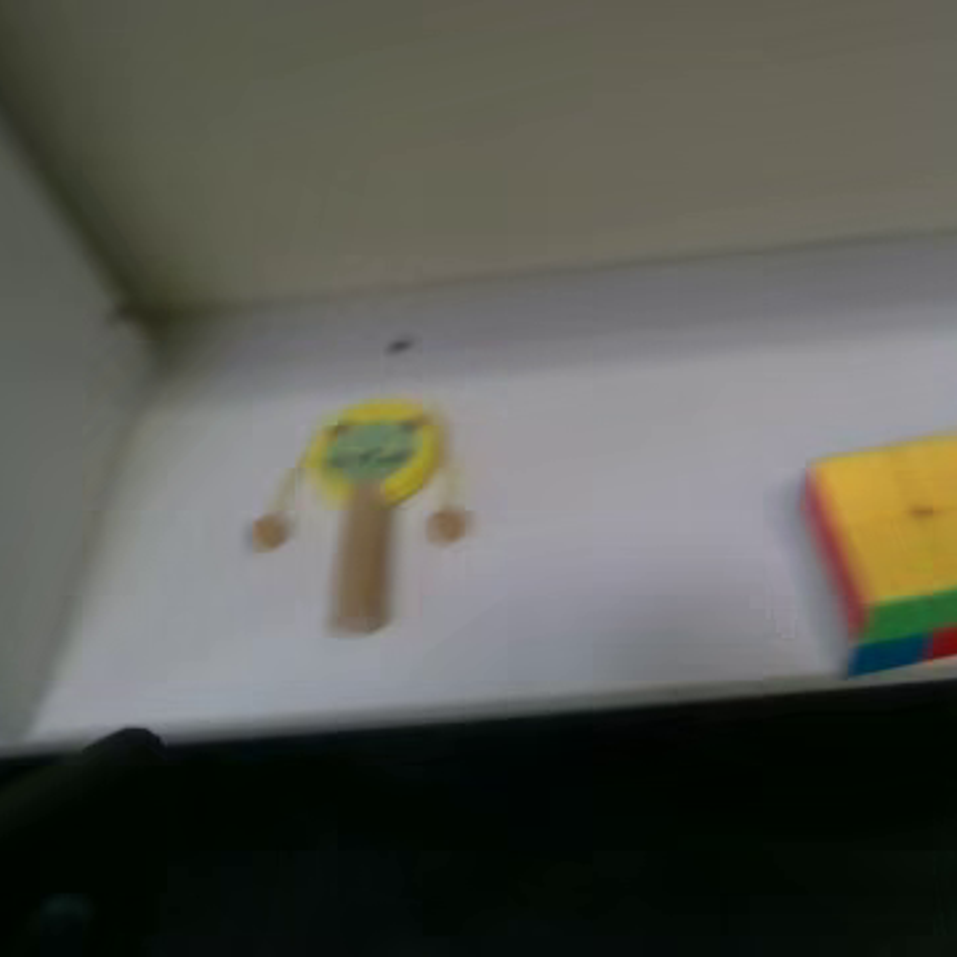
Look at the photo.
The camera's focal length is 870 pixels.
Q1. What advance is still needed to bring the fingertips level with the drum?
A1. 20.5 cm

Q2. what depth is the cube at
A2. 23.9 cm

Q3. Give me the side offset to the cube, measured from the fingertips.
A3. right: 8.9 cm

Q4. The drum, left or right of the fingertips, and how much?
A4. left: 8.4 cm

